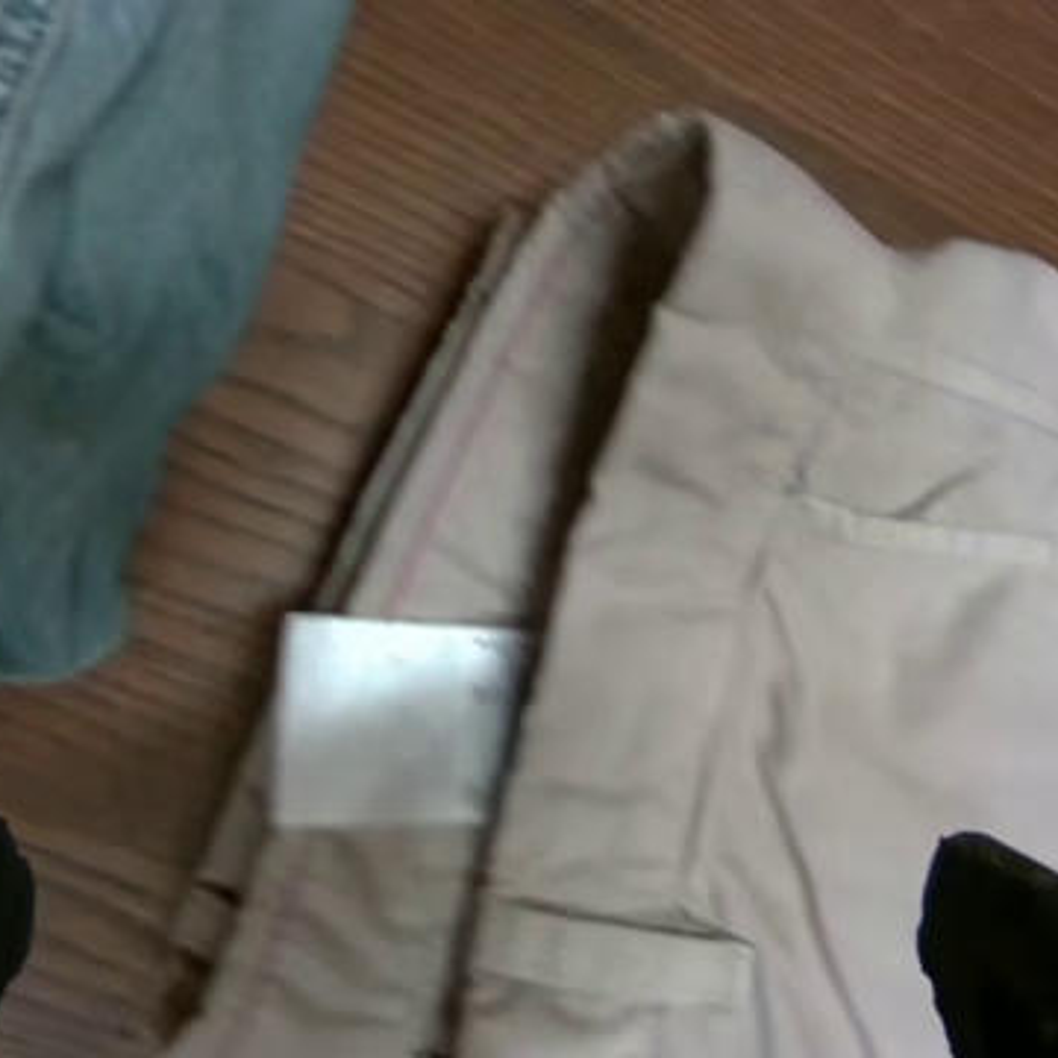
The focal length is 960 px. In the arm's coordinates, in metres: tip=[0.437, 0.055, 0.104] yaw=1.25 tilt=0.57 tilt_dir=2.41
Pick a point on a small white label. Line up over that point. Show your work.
Small white label: pixel (398, 692)
Where the gripper would land: (347, 722)
Offset right in the picture ≈ 0.011 m
Offset up in the picture ≈ 0.006 m
Picture right, in the arm's axes = (cos(yaw), sin(yaw)) = (cos(1.25), sin(1.25)) = (0.315, 0.949)
Picture up, in the arm's axes = (-sin(yaw), cos(yaw)) = (-0.949, 0.315)
Move = offset right × picture right + offset up × picture up = 0.011 × (0.315, 0.949) + 0.006 × (-0.949, 0.315) = (-0.002, 0.012) m
Target = tip + move = (0.437, 0.055) + (-0.002, 0.012) = (0.435, 0.067) m
Distance to move = √((-0.002)² + 0.012²) = 0.012 m
Lined up before moving (within 0.02 m)? 0.012 < 0.02, so yes
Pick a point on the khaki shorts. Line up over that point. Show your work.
Khaki shorts: pixel (974, 577)
Where the gripper would land: (347, 722)
Offset right in the picture ≈ 0.158 m
Offset up in the picture ≈ 0.031 m
Picture right, in the arm's axes = (cos(yaw), sin(yaw)) = (cos(1.25), sin(1.25)) = (0.315, 0.949)
Picture up, in the arm's axes = (-sin(yaw), cos(yaw)) = (-0.949, 0.315)
Move = offset right × picture right + offset up × picture up = 0.158 × (0.315, 0.949) + 0.031 × (-0.949, 0.315) = (0.020, 0.160) m
Target = tip + move = (0.437, 0.055) + (0.020, 0.160) = (0.457, 0.215) m
Distance to move = √(0.020² + 0.160²) = 0.161 m
Lined up before moving (within 0.02 m)? 0.161 ≥ 0.02, so no
